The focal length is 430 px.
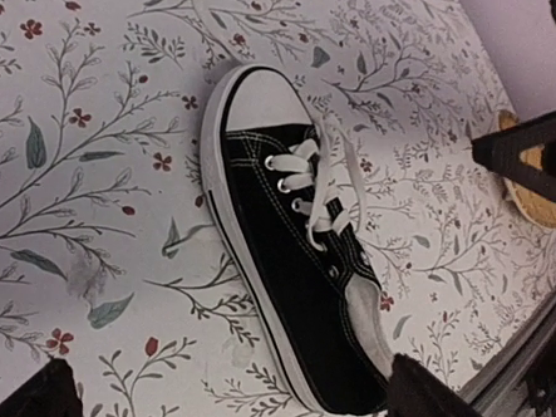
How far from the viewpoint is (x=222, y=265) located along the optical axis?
11.04 inches

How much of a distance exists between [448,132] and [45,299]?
46.4 centimetres

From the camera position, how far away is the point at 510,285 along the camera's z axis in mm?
481

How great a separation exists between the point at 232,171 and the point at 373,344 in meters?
0.145

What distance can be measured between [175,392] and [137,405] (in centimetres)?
2.5

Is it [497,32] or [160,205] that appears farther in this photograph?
[497,32]

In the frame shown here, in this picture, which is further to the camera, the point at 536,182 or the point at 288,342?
the point at 288,342

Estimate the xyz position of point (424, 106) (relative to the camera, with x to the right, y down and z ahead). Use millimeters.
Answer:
(177, -118, 481)

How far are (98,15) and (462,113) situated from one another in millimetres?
459

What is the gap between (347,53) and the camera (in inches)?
16.72

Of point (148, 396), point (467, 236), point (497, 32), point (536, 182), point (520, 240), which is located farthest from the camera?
point (497, 32)

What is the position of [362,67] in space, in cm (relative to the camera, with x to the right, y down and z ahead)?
(9.1, -14.7, 43.2)

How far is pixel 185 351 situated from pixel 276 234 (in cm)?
9.3

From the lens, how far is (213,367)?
0.256 m

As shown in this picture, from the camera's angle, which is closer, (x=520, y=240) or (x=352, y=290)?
(x=352, y=290)

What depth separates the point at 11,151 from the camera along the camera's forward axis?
22.1 centimetres

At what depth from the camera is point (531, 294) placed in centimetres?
51.2

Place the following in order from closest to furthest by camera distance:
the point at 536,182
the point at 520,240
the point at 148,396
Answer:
the point at 536,182 → the point at 148,396 → the point at 520,240

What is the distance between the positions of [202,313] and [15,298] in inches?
4.51

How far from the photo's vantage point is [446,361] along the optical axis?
1.240 ft

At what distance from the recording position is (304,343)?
263mm

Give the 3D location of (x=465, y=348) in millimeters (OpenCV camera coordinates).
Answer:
(193, 145, 399)

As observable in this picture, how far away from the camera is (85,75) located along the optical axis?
26.0cm
